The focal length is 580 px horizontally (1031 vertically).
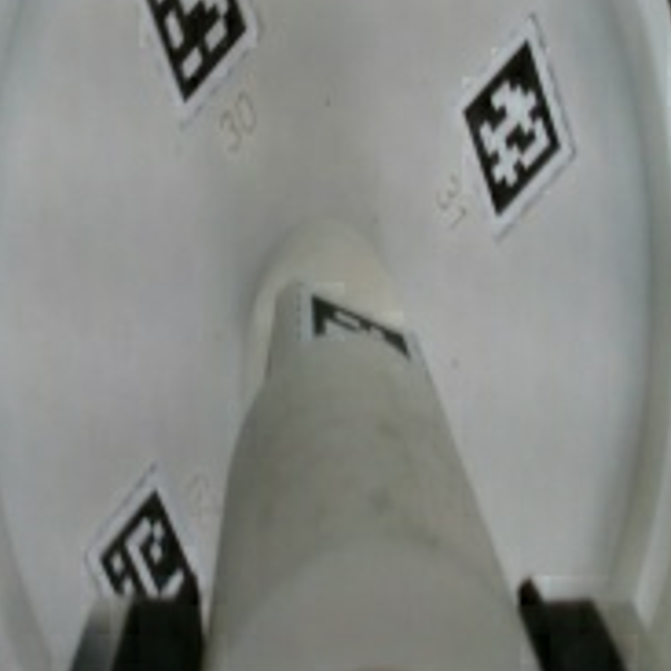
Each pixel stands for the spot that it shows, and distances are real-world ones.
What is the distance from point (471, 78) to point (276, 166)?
0.055 metres

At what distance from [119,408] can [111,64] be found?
53 millimetres

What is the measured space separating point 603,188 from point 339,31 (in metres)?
0.079

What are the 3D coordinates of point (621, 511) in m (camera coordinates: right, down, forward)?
(0.086, 0.030, 0.176)

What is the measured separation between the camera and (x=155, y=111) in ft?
0.508

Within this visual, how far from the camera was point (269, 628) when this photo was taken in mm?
63

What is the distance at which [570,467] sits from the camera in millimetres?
175

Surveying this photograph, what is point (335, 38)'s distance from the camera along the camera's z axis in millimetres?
157

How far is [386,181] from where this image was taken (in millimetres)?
162

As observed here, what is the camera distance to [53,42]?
150 millimetres

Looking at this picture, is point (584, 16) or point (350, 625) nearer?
point (350, 625)

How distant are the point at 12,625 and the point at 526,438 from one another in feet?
0.488

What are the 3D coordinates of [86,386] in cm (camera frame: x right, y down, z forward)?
(-7.0, 0.8, 16.1)

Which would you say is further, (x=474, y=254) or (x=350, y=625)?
(x=474, y=254)

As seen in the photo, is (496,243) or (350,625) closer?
(350,625)

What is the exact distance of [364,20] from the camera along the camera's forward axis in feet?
0.514

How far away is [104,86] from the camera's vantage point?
153 mm

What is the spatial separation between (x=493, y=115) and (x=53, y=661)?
0.506 ft

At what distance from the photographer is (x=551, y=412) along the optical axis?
173 millimetres

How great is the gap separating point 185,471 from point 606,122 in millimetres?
131

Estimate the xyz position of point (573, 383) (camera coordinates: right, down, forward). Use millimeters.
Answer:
(70, 8, 172)
